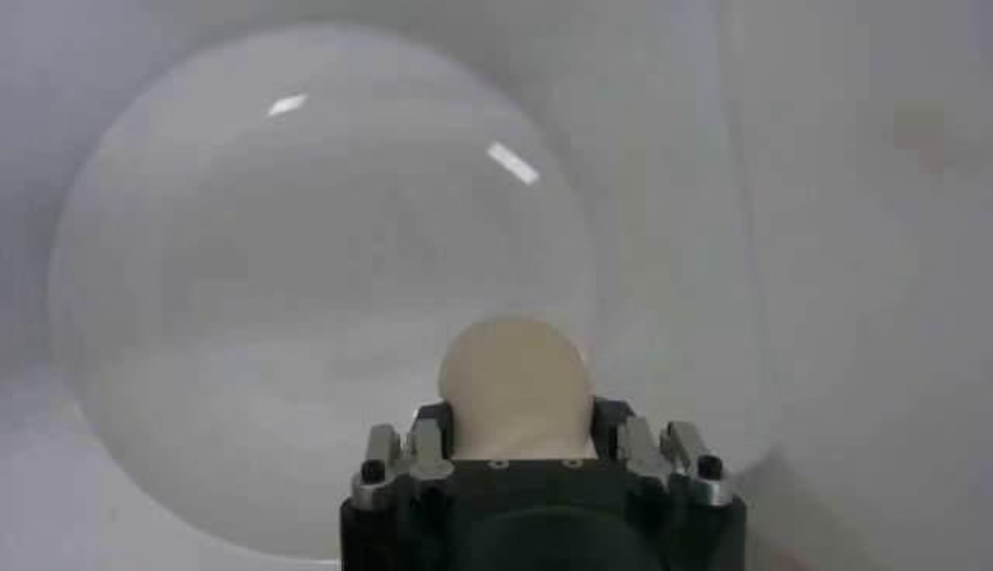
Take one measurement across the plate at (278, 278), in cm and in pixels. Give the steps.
Physical size ≈ 30.6 cm
Edge pixels: (101, 439), (511, 102)
Size in the image = √((511 - 101)² + (439 - 102)²) = 531 px
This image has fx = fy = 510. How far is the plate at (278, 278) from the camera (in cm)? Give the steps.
Depth = focal length · physical size / size in the image = 510 · 30.6 / 531 = 29.4 cm
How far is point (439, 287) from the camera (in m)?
0.331
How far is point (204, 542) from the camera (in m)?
0.280
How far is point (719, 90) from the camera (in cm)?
43.0
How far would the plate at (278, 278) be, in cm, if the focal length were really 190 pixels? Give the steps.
Depth = focal length · physical size / size in the image = 190 · 30.6 / 531 = 10.9 cm
